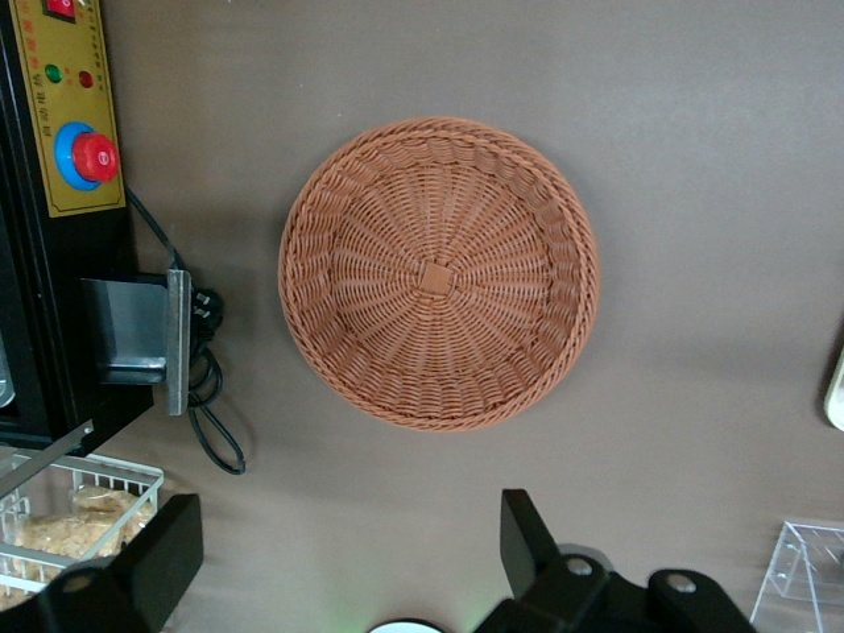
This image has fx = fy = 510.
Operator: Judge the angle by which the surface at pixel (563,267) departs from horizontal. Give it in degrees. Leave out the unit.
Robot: 65
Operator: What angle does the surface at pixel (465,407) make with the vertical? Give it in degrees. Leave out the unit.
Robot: 33
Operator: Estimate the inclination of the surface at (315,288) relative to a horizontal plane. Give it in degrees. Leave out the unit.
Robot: 59
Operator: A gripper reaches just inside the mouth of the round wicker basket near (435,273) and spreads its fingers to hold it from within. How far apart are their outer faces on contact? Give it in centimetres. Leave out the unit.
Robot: 27
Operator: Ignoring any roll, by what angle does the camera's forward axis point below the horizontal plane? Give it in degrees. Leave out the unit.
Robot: 71
